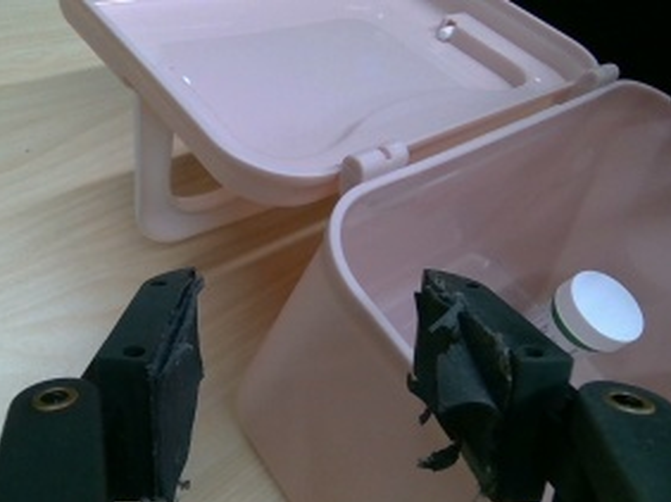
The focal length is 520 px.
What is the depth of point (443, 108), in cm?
20.8
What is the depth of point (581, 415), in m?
0.067
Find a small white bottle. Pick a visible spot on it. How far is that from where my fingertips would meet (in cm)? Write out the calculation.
Where the fingertips would meet: pixel (310, 319), depth ≈ 11.4 cm
Small white bottle: pixel (591, 319), depth ≈ 24.8 cm
Forward = object depth - fingertip depth = 24.8 - 11.4 = 13.4 cm
Right of the fingertips ≈ 14.7 cm
Down from the fingertips ≈ 0.9 cm
Total distance = sqrt(forward^2 + right^2 + down^2) = sqrt(13.4^2 + 14.7^2 + 0.9^2) = 19.9 cm
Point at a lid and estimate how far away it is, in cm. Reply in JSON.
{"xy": [289, 84], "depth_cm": 22.8}
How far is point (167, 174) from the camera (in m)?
0.217
